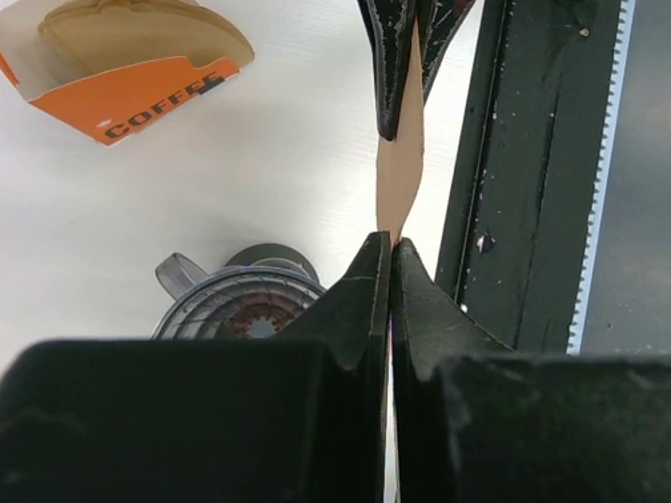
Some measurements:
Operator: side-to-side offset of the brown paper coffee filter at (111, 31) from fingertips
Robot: 19.1 centimeters left.
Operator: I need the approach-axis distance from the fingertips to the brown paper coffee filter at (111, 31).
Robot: 22.4 centimeters.
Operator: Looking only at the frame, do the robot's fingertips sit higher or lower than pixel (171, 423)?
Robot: Higher.
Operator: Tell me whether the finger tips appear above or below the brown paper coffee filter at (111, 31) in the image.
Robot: Below.
